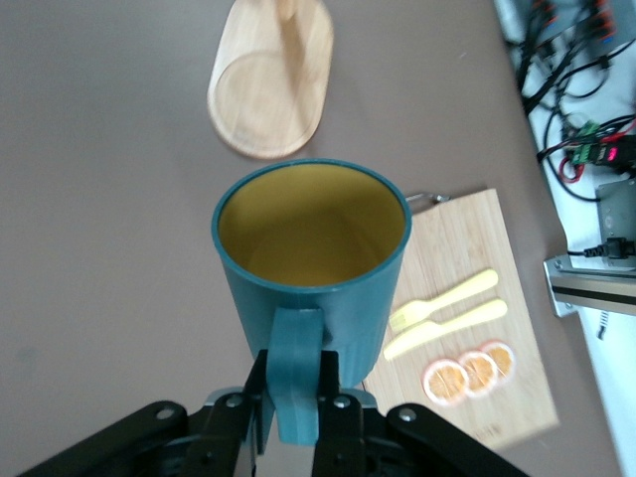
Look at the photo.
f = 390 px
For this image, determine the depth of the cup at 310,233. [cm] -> approx. 21.0 centimetres
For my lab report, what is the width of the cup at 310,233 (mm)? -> approx. 69 millimetres
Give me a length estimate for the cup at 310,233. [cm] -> approx. 11.2 centimetres
